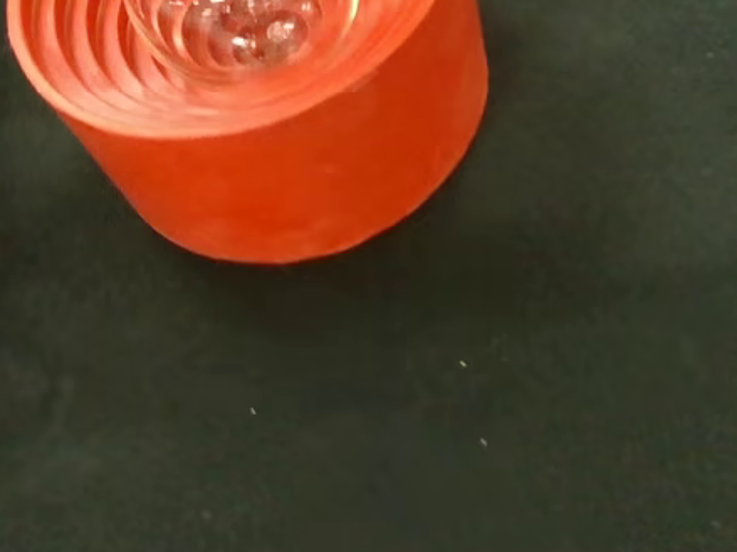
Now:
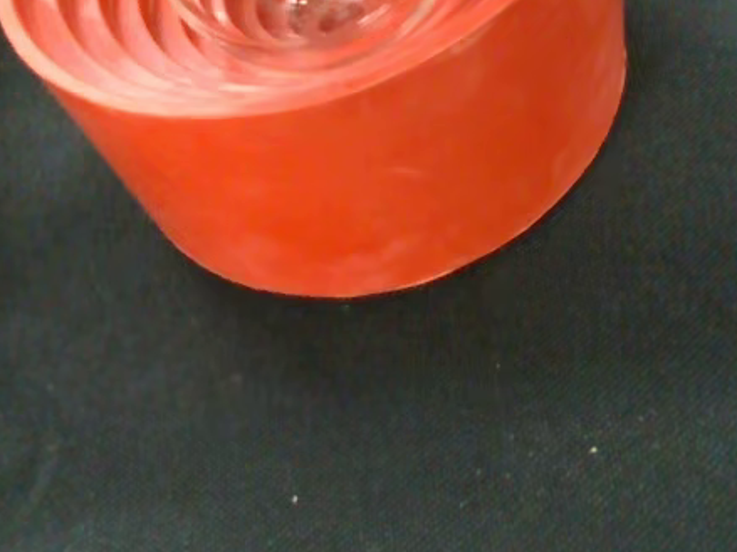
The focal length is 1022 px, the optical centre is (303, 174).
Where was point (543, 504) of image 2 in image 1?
[428, 402]
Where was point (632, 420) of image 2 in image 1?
[490, 341]
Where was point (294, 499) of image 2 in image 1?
[252, 410]
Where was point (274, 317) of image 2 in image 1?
[231, 280]
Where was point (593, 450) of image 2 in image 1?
[463, 364]
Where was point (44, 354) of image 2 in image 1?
[53, 315]
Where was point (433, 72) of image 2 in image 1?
[341, 103]
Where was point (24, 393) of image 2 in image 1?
[40, 345]
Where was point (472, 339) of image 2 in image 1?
[378, 290]
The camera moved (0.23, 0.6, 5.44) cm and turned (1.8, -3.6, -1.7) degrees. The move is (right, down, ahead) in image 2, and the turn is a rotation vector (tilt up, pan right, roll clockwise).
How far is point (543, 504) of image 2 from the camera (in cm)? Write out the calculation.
In image 1: (428, 402)
Lens distortion: small
Corrected for the turn = (428, 402) rotated by (-1.8, 3.6, 1.7) degrees = (488, 443)
Shift in y = 443 − 504 = -61 px
Pixels from centre = 443 − 174 = 269 px
Depth = (focal length × move down − pixels from centre × move ahead) / shift = (1022 × 0.6 − 269 × 5.44) / (-61) = (613.2 − 1463.36) / (-61) = -850.16 / (-61) = 13.9 cm
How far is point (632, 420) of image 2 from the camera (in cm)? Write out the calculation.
In image 1: (490, 341)
Lens distortion: small
Corrected for the turn = (490, 341) rotated by (-1.8, 3.6, 1.7) degrees = (553, 383)
Shift in x = 553 − 632 = -79 px
Pixels from centre = 553 − 303 = 250 px
Depth = (focal length × move right − pixels from centre × move ahead) / shift = (1022 × 0.23 − 250 × 5.44) / (-79) = (235.06 − 1360) / (-79) = -1124.94 / (-79) = 14.2 cm
